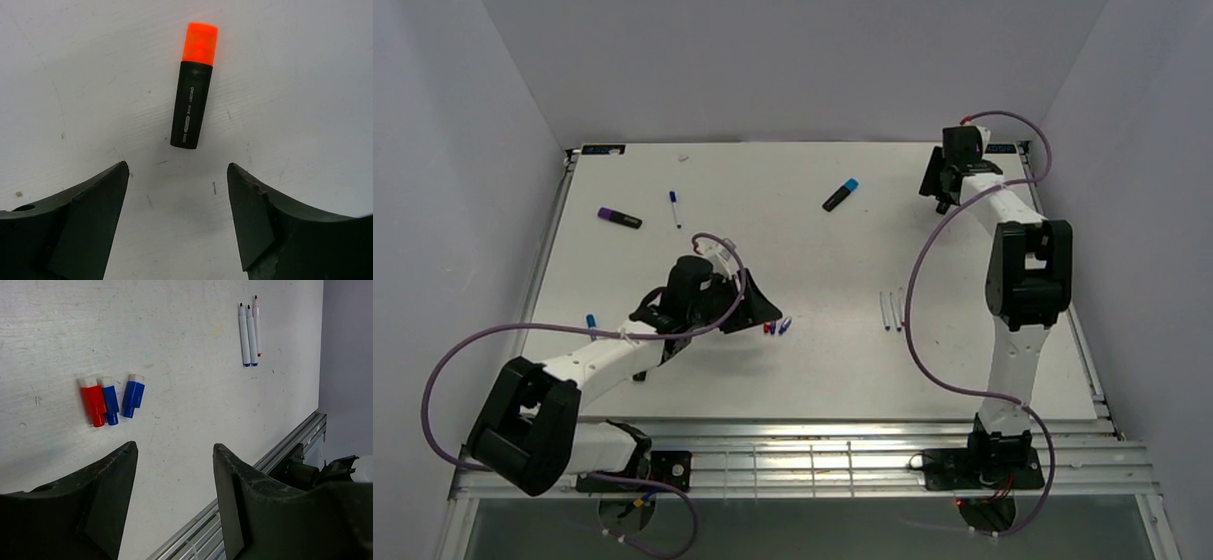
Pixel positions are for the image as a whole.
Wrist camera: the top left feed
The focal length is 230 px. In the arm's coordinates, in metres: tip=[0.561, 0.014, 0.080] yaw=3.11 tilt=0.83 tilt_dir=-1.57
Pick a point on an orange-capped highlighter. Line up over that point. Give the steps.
Orange-capped highlighter: at (191, 93)
Where the gripper would land: (182, 157)
Offset right in the image ~ 0.007 m
Offset up in the image ~ 0.055 m
Image right, in the arm's axes = (cos(yaw), sin(yaw)) = (cos(3.11), sin(3.11)) = (-1.000, 0.032)
Image up, in the arm's axes = (-sin(yaw), cos(yaw)) = (-0.032, -1.000)
Move = offset right * image right + offset up * image up = 0.007 * (-1.000, 0.032) + 0.055 * (-0.032, -1.000) = (-0.009, -0.055) m
Goal = tip + move = (0.561, 0.014) + (-0.009, -0.055) = (0.552, -0.041) m
Distance to move = sqrt((-0.009)**2 + (-0.055)**2) = 0.056 m
Lined up to begin with (within 0.02 m)? 0.056 >= 0.02, so no
